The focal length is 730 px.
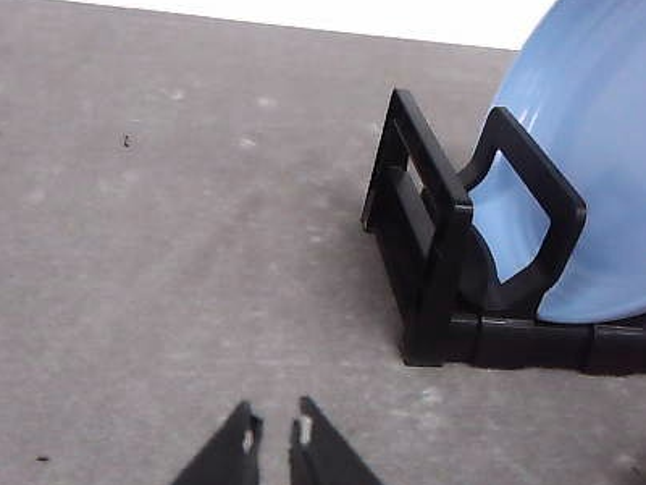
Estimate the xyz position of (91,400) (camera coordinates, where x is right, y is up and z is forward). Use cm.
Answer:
(-8.7, -5.9, 27.1)

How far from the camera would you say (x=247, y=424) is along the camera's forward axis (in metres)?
0.114

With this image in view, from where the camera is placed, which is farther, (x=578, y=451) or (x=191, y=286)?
(x=191, y=286)

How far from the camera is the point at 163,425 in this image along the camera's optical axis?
267 millimetres

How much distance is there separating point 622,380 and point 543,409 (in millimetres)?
50

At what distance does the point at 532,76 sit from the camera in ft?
1.367

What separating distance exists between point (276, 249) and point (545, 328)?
136 millimetres

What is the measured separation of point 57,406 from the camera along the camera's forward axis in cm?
26.5

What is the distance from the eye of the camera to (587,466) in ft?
0.947

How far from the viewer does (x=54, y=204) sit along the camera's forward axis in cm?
37.9

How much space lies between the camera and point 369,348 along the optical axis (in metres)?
0.325

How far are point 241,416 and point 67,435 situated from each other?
0.162 m

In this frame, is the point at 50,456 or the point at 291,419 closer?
the point at 50,456

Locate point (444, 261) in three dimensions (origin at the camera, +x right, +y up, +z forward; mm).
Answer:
(48, -7, 295)

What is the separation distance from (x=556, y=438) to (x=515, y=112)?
7.54 inches

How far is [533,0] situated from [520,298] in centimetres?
49.0

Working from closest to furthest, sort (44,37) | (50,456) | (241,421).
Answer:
(241,421) → (50,456) → (44,37)

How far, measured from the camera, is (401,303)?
0.347 meters

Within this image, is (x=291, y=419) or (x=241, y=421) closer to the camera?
(x=241, y=421)

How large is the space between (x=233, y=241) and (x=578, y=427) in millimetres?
183

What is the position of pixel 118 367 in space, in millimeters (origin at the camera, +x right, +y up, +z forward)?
(-81, -50, 288)

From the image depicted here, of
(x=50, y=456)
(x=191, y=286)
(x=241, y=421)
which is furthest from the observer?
(x=191, y=286)

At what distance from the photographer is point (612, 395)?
327 millimetres
